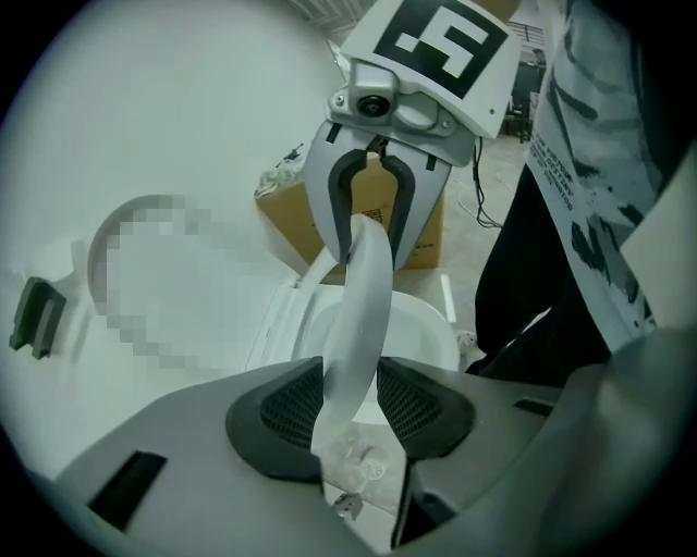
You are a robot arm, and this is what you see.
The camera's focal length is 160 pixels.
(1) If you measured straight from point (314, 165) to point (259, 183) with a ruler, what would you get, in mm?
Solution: Just about 845 mm.
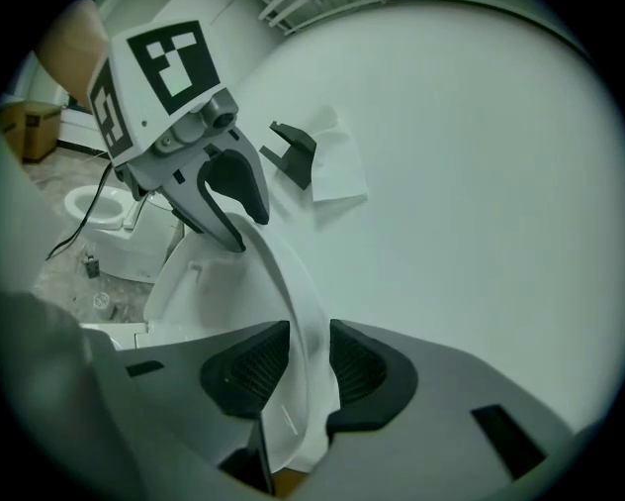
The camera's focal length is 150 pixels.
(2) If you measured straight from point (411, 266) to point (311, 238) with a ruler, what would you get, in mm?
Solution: Just about 199 mm.
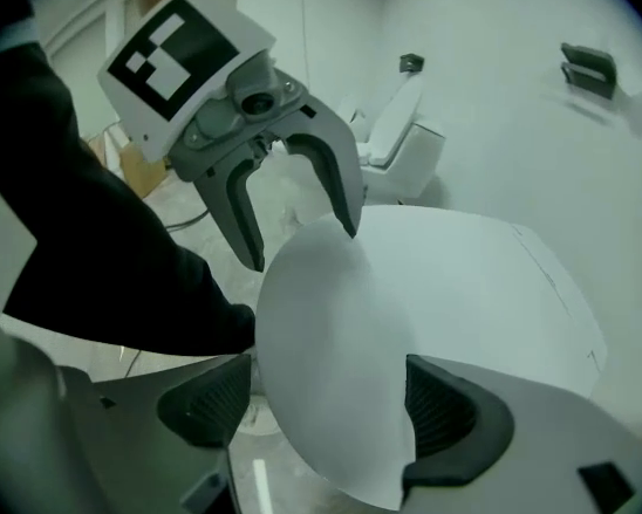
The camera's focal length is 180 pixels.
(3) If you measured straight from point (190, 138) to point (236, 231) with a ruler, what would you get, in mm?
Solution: Just about 68 mm.
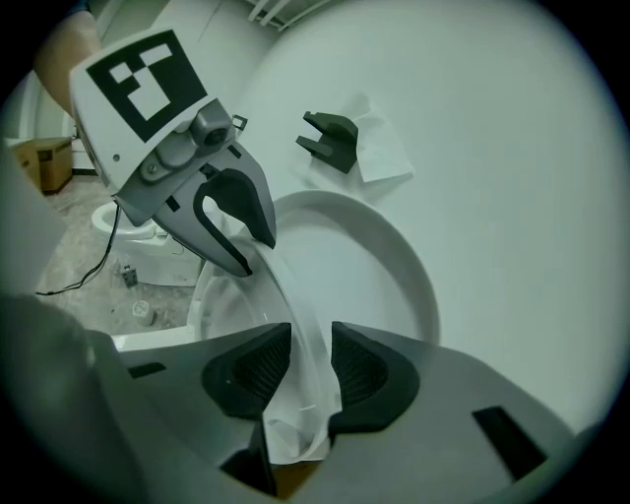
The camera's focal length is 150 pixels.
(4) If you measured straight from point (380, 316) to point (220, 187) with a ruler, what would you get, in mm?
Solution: Just about 215 mm.
